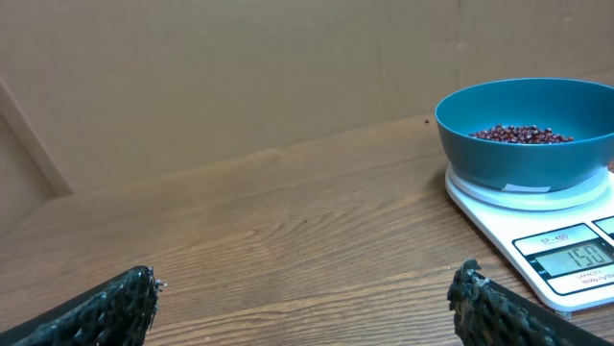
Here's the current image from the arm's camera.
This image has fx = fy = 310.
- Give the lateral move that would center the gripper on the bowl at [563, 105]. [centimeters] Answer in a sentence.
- The arm's lateral step to align the jaws with the bowl at [563, 105] is 28.5 cm to the right.
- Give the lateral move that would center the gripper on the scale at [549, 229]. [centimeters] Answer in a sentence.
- The arm's lateral step to align the jaws with the scale at [549, 229] is 21.5 cm to the right.
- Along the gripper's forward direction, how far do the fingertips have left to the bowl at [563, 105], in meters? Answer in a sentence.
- Counting only the direction the gripper points, the bowl at [563, 105] is ahead of the jaw tips by 0.273 m.
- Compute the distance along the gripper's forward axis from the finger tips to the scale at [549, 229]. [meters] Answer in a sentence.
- The forward offset of the scale at [549, 229] from the gripper's fingertips along the gripper's axis is 0.154 m.
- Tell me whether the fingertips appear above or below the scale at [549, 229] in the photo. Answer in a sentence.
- In the photo, the fingertips are below the scale at [549, 229].
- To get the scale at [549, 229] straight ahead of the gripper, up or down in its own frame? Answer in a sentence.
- In the tool frame, the vertical direction toward the scale at [549, 229] is down.
